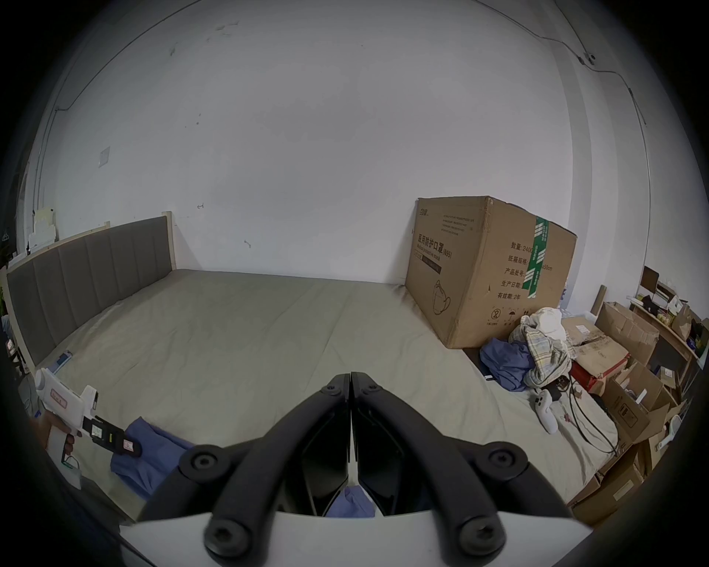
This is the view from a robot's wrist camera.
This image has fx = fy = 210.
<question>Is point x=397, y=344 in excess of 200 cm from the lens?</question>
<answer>no</answer>
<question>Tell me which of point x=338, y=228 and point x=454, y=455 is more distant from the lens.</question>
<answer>point x=338, y=228</answer>
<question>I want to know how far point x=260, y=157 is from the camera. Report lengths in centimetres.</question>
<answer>about 92.1 cm</answer>
